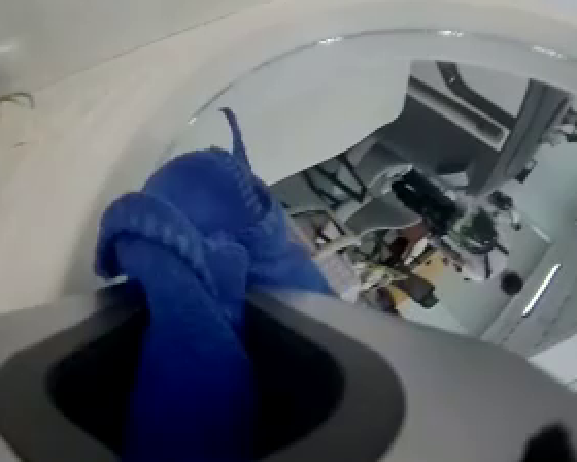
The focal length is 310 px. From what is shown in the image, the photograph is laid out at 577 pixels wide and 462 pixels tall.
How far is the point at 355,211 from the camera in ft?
6.387

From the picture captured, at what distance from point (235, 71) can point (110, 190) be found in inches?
5.51

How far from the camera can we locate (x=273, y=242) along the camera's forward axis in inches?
4.45

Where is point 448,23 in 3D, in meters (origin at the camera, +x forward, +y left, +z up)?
(0.246, -0.161, 0.177)

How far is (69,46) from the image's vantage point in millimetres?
198

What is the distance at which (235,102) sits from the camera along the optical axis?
227mm

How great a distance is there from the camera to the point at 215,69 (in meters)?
0.196

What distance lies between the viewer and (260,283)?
0.109 m

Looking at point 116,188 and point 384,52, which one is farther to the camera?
point 384,52

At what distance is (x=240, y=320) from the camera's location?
0.100m

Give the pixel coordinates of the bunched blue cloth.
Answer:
[192, 221]

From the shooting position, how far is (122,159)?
13.9 centimetres

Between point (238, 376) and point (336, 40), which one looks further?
point (336, 40)

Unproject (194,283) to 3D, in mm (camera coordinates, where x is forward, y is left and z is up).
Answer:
(93, 27, -16)

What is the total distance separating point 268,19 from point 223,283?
223 millimetres

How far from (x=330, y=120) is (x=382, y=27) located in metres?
0.422

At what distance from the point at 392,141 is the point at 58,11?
1171mm

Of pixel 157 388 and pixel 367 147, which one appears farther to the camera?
pixel 367 147
